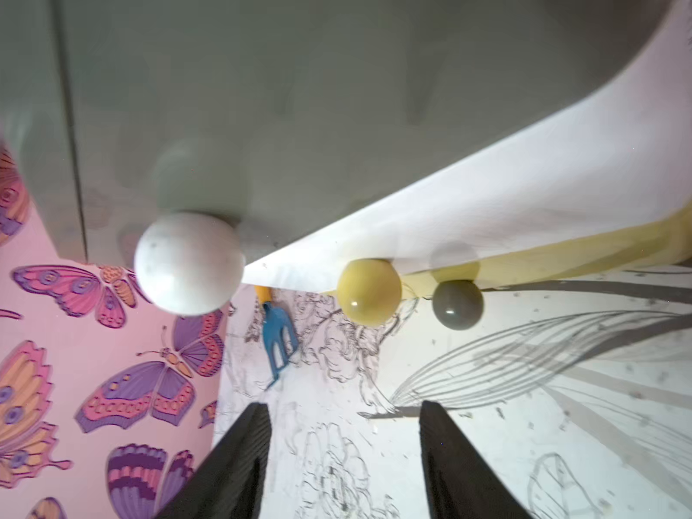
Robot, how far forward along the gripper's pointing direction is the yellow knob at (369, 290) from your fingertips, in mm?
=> 37
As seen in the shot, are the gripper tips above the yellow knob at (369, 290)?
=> no
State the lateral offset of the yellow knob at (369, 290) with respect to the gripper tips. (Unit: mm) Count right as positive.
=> 9
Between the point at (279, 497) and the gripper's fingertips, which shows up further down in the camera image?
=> the point at (279, 497)
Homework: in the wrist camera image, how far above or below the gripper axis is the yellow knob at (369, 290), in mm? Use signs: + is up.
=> 23
